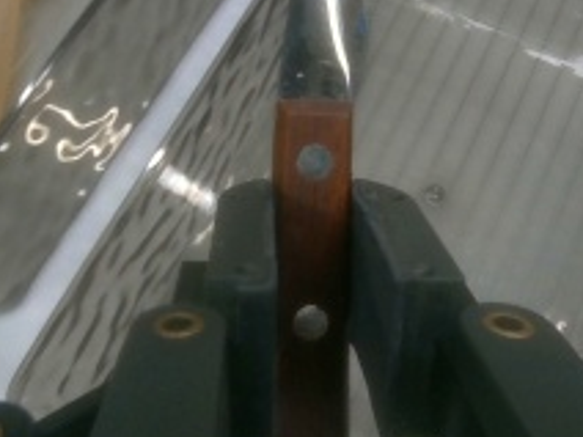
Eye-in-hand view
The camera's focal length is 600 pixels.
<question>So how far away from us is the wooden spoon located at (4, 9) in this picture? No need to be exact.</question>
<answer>24 cm</answer>
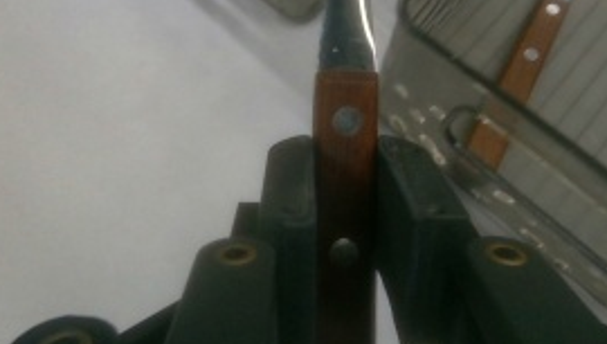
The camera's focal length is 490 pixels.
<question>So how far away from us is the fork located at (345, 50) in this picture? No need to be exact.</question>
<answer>8 cm</answer>
